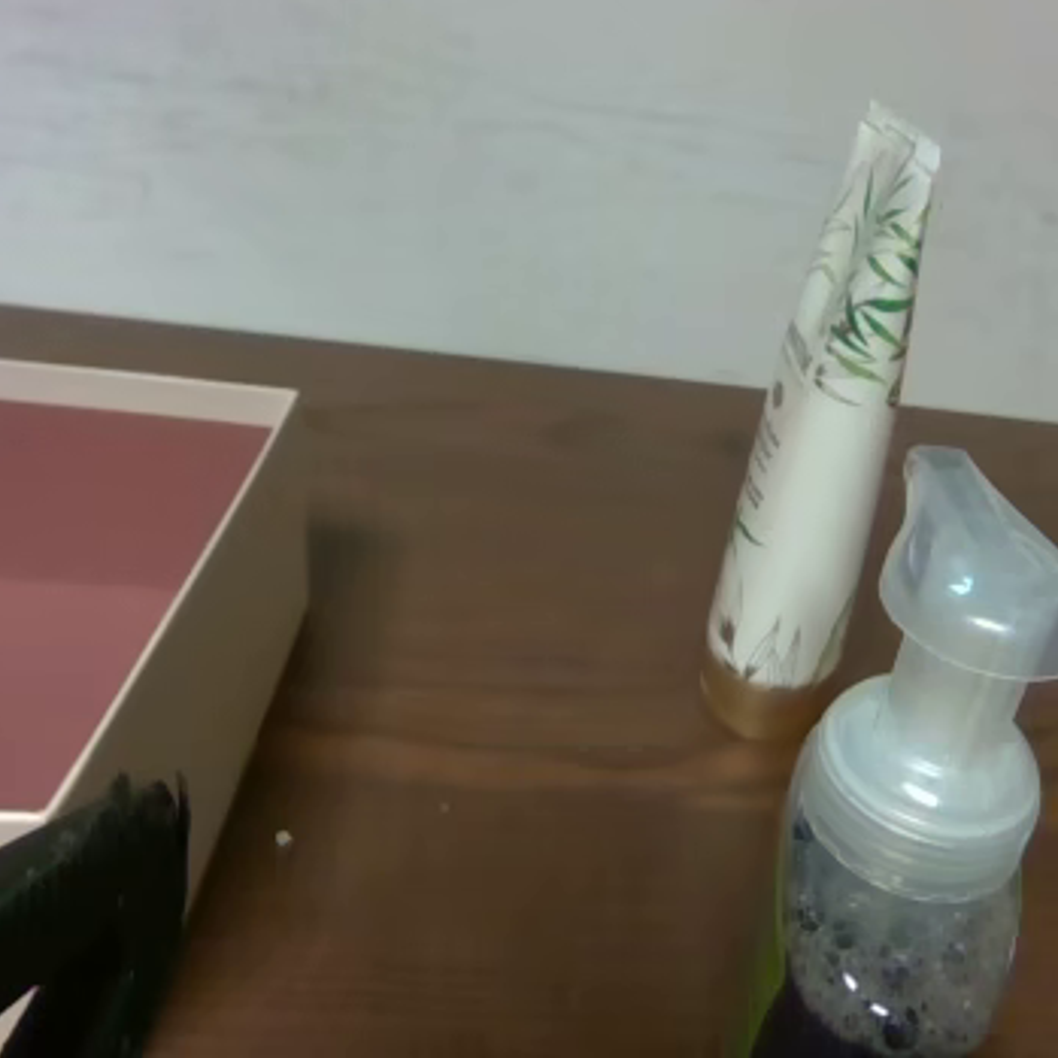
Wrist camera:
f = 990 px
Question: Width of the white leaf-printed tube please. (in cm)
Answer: 3.9 centimeters.

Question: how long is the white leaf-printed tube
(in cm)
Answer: 20.5 centimeters.

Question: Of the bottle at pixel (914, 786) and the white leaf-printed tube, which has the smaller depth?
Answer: The bottle.

